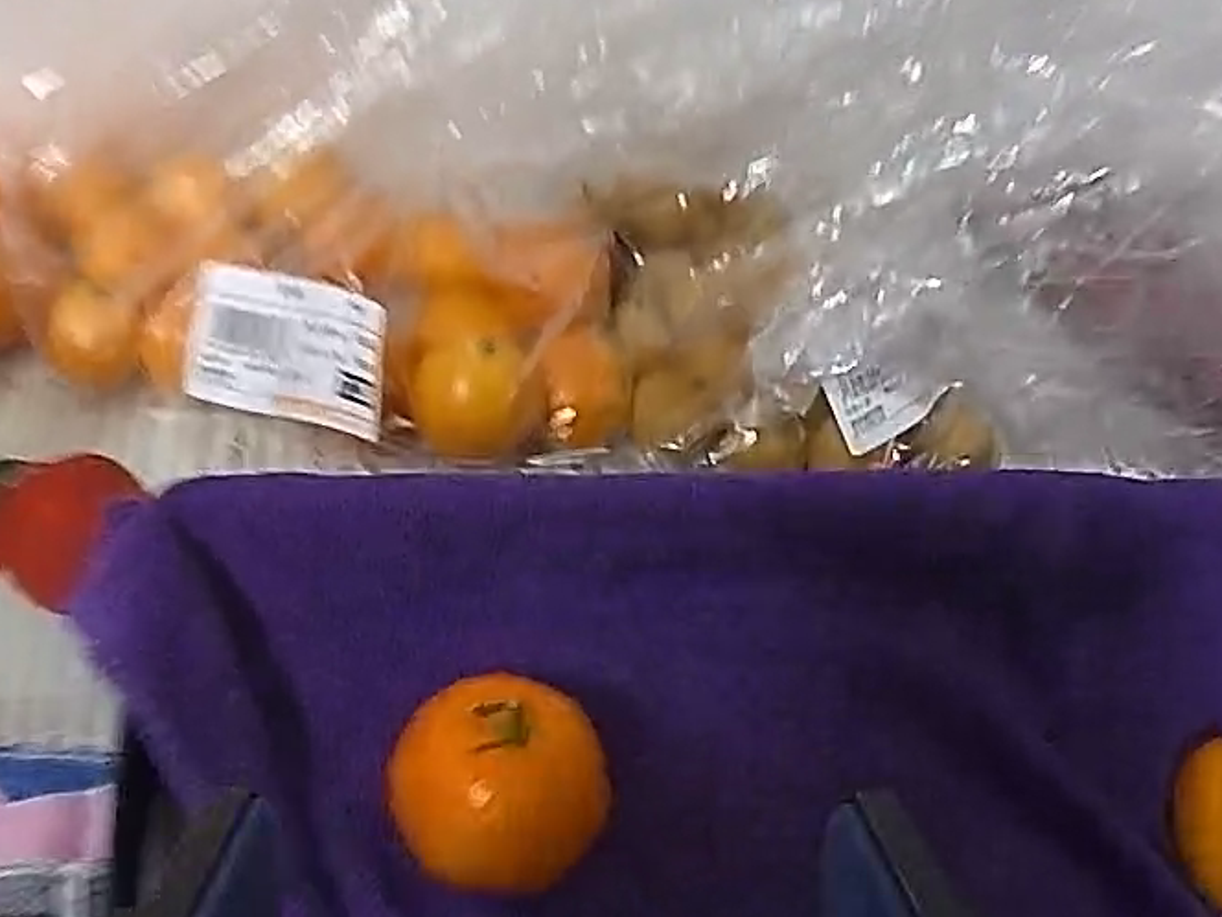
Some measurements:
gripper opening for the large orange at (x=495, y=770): 1.7 in
